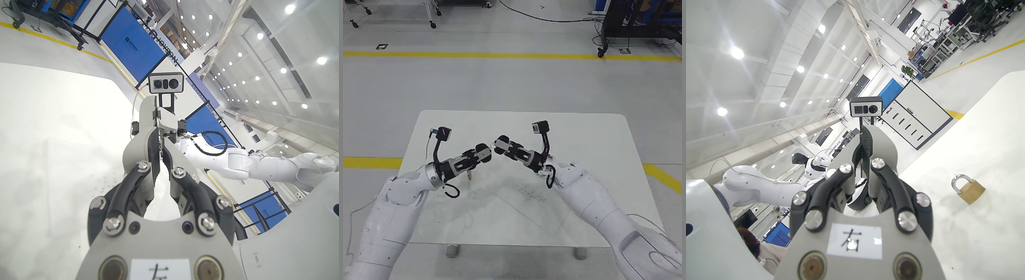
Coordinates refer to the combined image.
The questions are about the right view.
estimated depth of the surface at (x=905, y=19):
5.62 m
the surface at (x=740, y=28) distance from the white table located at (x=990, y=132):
3.97 m
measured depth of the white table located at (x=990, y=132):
0.30 m
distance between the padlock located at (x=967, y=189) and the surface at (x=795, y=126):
6.07 m
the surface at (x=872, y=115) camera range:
0.26 m
